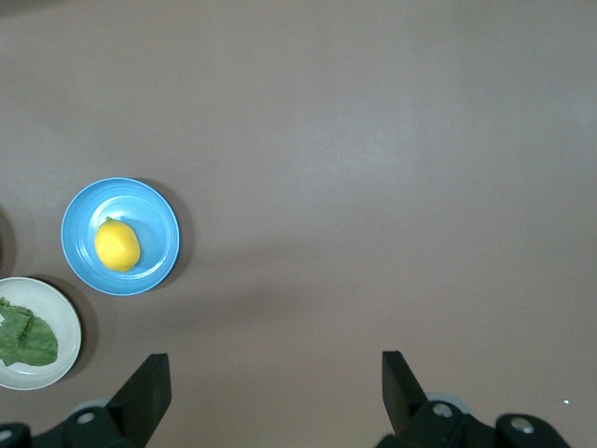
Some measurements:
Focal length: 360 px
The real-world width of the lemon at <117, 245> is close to 77 mm.
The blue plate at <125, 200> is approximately 197 mm in width.
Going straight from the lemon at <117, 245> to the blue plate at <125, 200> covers 87 mm.
